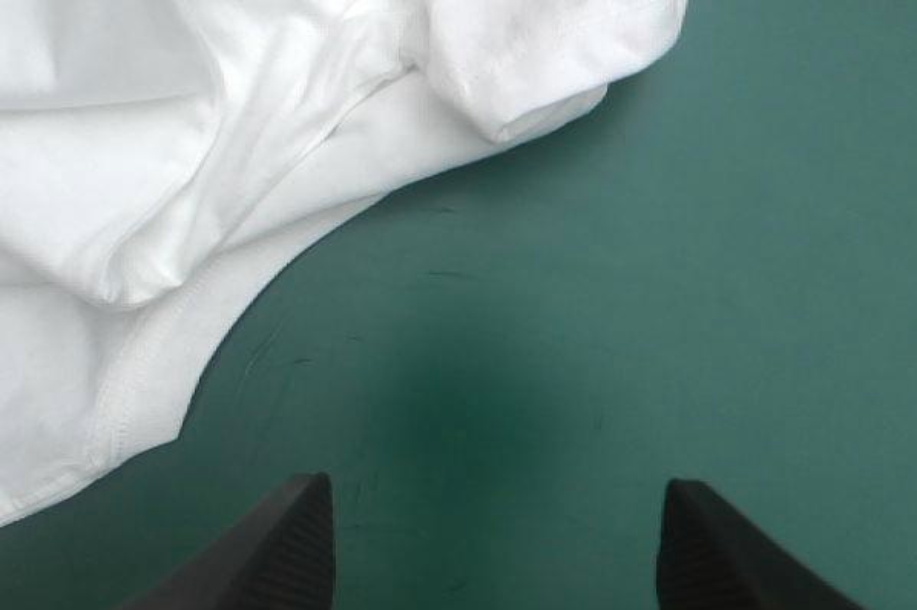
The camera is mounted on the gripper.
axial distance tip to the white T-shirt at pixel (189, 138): 5.8 in
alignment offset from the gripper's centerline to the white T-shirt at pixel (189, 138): 3.9 in to the left and 1.8 in up
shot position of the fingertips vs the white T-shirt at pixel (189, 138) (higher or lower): lower
